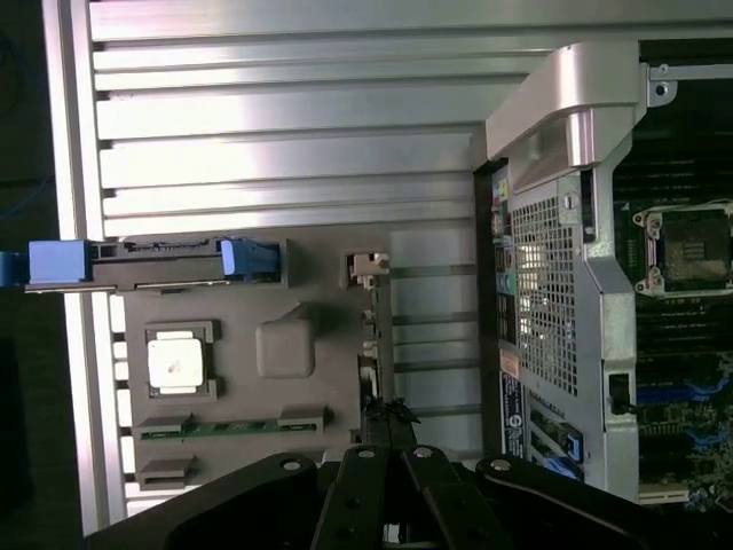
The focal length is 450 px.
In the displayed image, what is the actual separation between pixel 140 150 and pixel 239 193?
89 millimetres

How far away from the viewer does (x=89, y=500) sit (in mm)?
378

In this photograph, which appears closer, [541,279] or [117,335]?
[541,279]

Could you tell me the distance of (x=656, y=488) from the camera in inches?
14.24

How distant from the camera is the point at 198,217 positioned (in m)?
0.375

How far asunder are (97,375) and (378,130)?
31.2cm

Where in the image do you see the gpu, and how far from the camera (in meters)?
[369, 345], 0.305 meters

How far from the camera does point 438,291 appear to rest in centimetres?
38.2

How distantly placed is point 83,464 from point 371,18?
44.5 cm

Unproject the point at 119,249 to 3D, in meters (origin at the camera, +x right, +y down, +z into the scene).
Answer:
(-0.121, -0.015, 0.220)

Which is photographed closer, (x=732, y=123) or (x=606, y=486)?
(x=606, y=486)

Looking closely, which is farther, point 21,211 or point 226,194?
point 21,211

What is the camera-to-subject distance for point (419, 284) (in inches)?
15.02

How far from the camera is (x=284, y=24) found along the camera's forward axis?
370mm

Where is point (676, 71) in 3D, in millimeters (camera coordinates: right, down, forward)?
(149, -100, 213)

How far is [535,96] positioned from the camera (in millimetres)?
238

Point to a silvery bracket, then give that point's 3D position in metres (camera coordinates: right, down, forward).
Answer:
(367, 267), at (0.001, -0.007, 0.253)

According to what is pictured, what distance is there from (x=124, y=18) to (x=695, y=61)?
1.325ft

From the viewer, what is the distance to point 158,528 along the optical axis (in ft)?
0.253
